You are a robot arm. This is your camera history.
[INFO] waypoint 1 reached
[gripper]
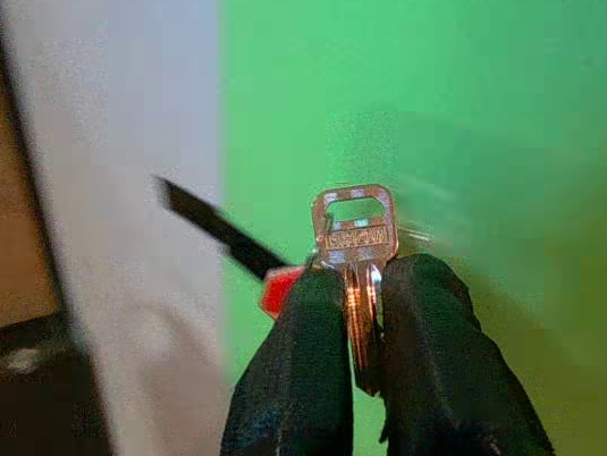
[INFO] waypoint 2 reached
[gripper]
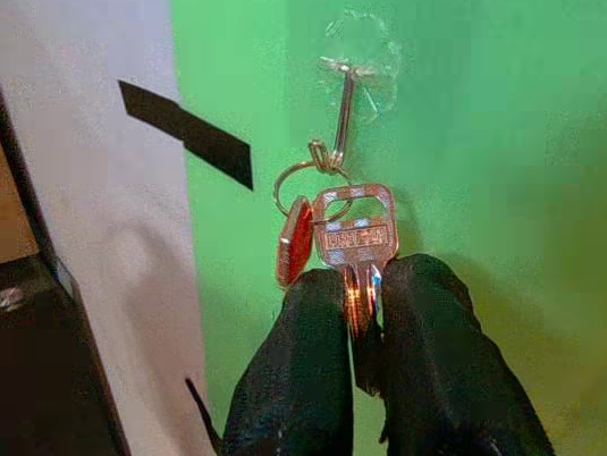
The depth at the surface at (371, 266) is 11 cm.
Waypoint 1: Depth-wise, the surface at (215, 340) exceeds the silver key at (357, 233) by 13 cm.
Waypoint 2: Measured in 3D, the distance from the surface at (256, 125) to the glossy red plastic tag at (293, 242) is 6 cm.
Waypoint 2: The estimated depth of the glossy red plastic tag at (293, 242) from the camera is 11 cm.
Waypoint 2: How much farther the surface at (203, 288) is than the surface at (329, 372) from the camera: 17 cm.
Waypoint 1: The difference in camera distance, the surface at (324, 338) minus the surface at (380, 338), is -3 cm.
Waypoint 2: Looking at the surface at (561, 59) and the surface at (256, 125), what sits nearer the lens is the surface at (561, 59).
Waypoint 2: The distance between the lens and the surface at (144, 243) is 29 cm.
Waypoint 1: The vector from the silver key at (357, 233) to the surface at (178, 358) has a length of 23 cm.
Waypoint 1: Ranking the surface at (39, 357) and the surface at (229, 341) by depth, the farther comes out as the surface at (39, 357).
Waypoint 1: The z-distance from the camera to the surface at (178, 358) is 30 cm.
